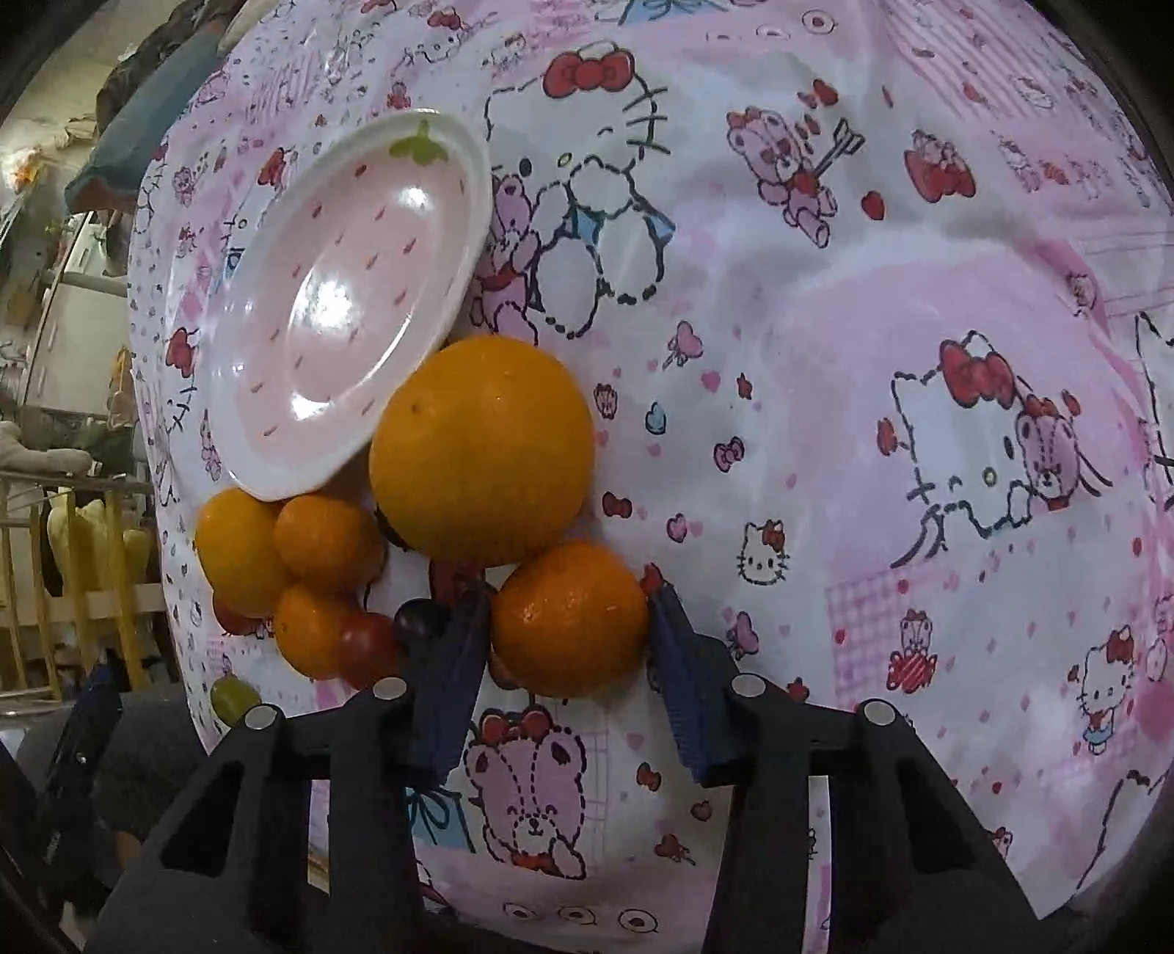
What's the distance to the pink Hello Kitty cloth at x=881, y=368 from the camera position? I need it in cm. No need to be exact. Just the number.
9
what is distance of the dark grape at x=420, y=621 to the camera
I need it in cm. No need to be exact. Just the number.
14
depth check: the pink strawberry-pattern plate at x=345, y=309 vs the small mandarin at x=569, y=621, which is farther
pink strawberry-pattern plate
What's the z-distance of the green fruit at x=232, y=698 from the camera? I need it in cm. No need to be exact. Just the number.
18
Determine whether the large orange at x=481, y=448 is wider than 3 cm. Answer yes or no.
yes
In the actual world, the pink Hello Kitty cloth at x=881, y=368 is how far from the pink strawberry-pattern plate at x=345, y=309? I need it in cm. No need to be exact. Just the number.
22
